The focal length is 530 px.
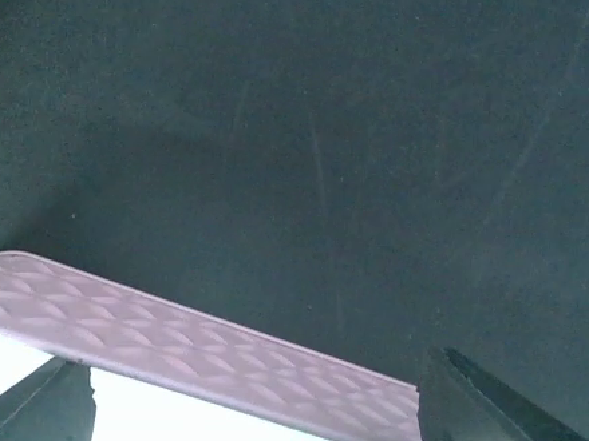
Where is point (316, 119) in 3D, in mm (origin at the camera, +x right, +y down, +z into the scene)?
(6, -27, 139)

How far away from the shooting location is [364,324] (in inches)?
5.83

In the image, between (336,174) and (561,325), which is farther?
(561,325)

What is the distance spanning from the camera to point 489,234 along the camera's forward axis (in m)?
0.153

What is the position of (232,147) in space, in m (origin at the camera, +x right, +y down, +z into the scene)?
(-0.016, -0.019, 0.134)

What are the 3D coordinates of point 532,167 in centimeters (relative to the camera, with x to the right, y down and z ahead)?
(6.7, -1.5, 15.4)

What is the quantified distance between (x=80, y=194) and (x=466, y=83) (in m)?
0.107

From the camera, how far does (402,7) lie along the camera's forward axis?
0.141m

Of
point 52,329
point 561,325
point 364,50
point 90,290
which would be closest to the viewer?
point 52,329

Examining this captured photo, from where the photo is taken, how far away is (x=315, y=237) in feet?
0.466

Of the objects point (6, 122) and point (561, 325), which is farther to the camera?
point (561, 325)

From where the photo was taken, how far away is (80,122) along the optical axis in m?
0.125

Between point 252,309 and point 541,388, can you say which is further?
point 541,388

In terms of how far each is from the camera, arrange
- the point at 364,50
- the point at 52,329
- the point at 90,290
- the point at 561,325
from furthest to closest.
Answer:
the point at 561,325
the point at 364,50
the point at 90,290
the point at 52,329

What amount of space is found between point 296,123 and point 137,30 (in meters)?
0.047

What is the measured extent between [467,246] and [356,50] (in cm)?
6.3

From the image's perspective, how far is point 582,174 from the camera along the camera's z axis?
158 mm

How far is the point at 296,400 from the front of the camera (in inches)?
4.41

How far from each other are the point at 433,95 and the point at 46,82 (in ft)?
0.332

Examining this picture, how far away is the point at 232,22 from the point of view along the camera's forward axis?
13.1 cm

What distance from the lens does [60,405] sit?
7.7 centimetres

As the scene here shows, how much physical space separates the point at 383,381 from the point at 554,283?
0.193 ft

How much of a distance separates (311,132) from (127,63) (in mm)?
50
